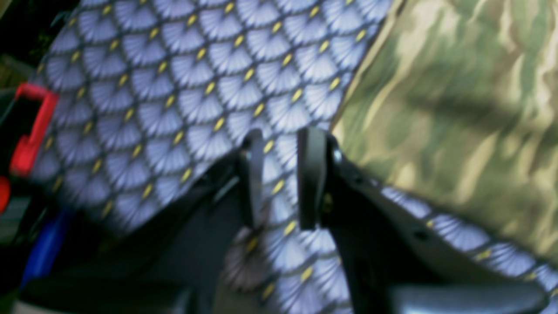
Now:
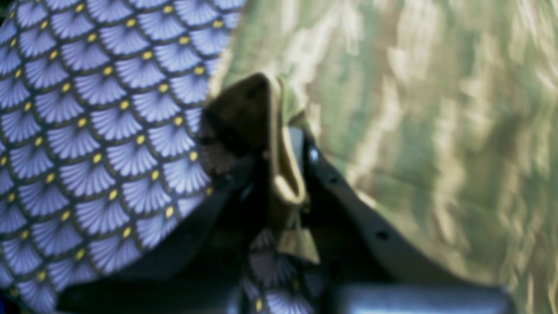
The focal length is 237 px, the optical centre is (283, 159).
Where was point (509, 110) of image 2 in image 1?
out of view
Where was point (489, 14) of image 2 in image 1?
out of view
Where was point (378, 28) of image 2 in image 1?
out of view
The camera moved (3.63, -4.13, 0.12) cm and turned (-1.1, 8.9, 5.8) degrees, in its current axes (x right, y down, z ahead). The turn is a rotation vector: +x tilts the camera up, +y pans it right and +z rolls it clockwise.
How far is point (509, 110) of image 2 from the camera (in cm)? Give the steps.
Same point in image 1: out of view, so can't triangulate
Depth ≈ 18.2 cm
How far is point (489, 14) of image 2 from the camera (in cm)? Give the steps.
Same point in image 1: out of view, so can't triangulate
Depth ≈ 19.8 cm
